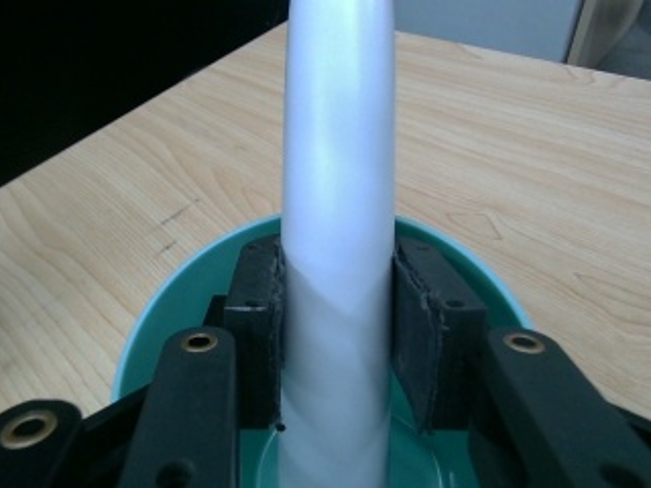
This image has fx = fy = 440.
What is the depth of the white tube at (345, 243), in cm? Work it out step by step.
Real size ≈ 2.2 cm
Edge pixels: (284, 243), (392, 244)
Apparent size = sqrt((392 - 284)^2 + (244 - 243)^2) = 108 px
Depth = focal length * real size / apparent size = 440 * 2.2 / 108 = 9.0 cm
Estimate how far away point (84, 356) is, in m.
0.221
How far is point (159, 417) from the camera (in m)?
0.054
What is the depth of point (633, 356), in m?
0.178
